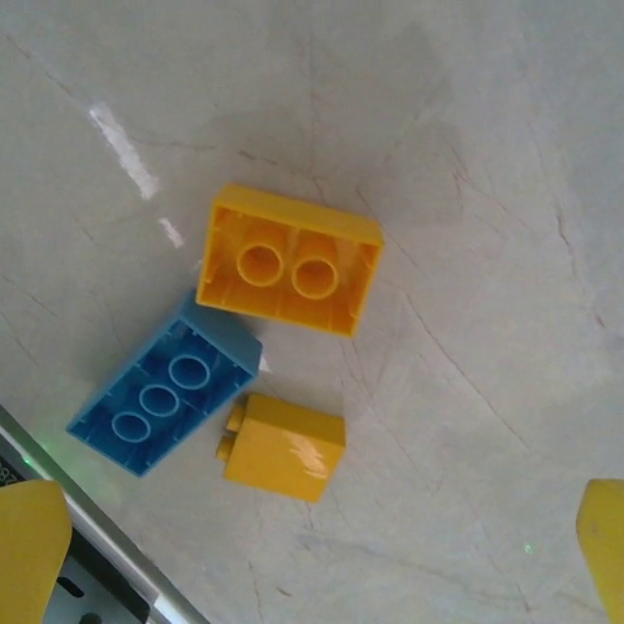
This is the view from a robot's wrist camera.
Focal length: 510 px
Prompt: Which direction, left or right, would a camera pan that heads away from the blue brick at (164, 403)?
Response: right

Prompt: If the small yellow brick at (285, 446)'s image x-coordinate (increasing rightward) were mistakenly reported using the blue brick at (164, 403)'s, would the value be too small or too large?
Response: too small

